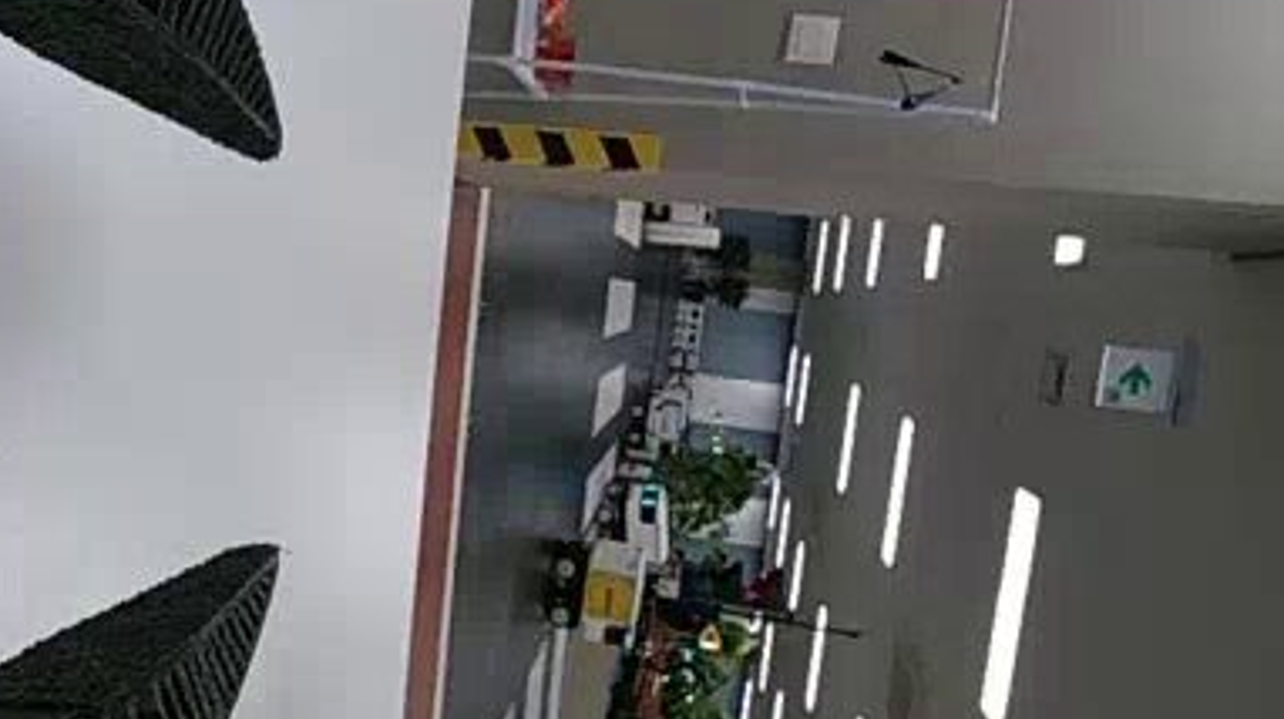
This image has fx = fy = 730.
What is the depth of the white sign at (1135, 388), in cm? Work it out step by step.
Real size ≈ 21.9 cm
Edge pixels: (1133, 411), (1139, 351)
Apparent size = √((1139 − 1133)² + (411 − 351)²) = 60 px
Depth = focal length × real size ÷ apparent size = 730 × 21.9 ÷ 60 = 266.4 cm
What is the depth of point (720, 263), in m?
13.506
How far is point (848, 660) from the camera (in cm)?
693.7
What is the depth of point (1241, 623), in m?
2.186
